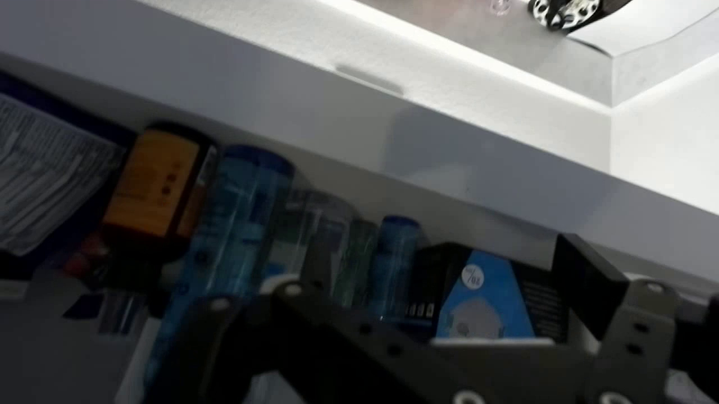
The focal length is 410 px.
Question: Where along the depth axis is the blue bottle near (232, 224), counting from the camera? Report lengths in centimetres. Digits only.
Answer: 23.8

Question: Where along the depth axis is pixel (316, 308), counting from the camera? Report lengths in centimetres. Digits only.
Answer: 10.5

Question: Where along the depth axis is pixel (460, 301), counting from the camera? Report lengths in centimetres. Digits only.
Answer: 34.8

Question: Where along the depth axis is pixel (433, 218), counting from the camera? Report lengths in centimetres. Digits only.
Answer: 31.3

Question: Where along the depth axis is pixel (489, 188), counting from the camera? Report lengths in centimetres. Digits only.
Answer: 27.6

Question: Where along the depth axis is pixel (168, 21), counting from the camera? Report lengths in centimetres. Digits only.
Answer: 23.7

